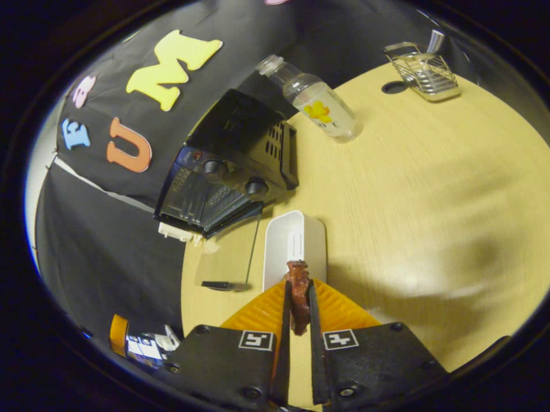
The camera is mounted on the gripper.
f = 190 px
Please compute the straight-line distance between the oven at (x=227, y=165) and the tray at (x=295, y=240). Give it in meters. The distance of the oven at (x=227, y=165) from the tray at (x=295, y=240) is about 0.145 meters.
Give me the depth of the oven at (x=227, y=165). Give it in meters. The depth of the oven at (x=227, y=165) is 0.228 meters.
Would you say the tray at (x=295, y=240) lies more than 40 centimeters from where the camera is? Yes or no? no
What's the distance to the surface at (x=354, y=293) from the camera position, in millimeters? The z-distance from the camera to the surface at (x=354, y=293) is 162 millimeters.
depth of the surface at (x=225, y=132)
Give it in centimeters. Measured from the camera, the surface at (x=225, y=132) is 24.0 centimeters away.
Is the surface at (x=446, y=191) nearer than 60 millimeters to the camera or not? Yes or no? no
